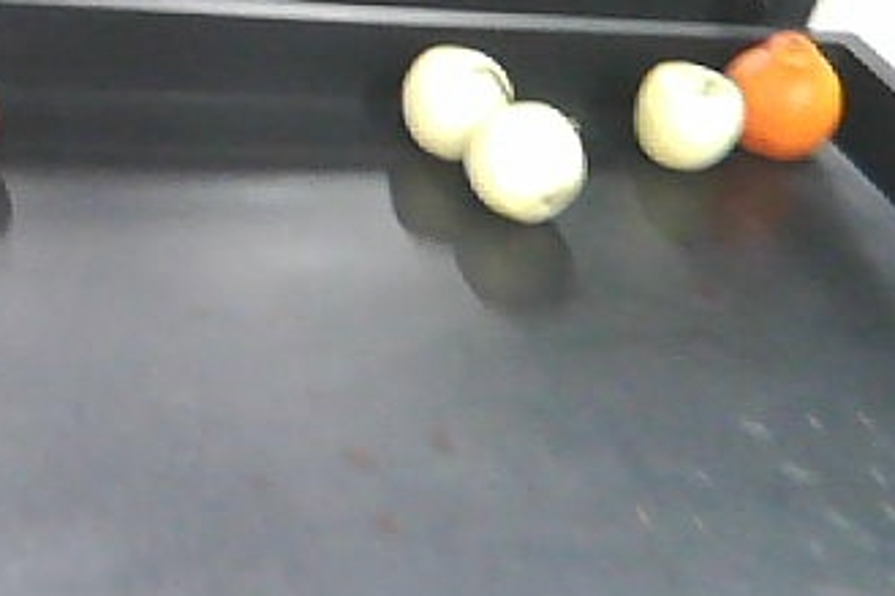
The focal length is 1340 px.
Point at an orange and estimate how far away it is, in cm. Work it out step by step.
Position in the image: (784, 74)
Opposite edges: (775, 34), (799, 157)
Apparent size = sqrt((799 - 775)^2 + (157 - 34)^2) = 125 px
Real size ≈ 9.6 cm
Distance from the camera = focal length * real size / apparent size = 1340 * 9.6 / 125 = 102.9 cm
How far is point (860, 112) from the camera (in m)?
1.10
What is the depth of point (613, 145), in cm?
106.3
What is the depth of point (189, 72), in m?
1.00
